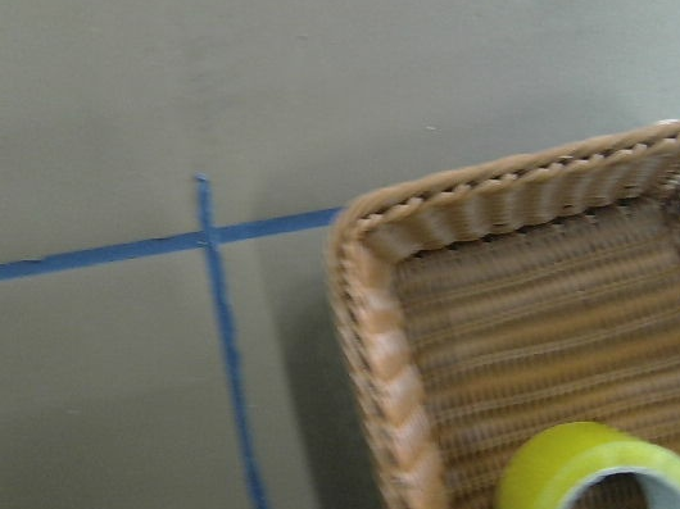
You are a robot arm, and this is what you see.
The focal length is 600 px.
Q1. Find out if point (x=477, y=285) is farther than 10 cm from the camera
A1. Yes

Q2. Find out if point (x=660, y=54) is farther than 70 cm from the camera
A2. No

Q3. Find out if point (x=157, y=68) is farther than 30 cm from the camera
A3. Yes

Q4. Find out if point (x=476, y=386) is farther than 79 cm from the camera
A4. No

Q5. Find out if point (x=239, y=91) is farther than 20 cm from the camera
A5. Yes

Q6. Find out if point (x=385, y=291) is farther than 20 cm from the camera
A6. Yes

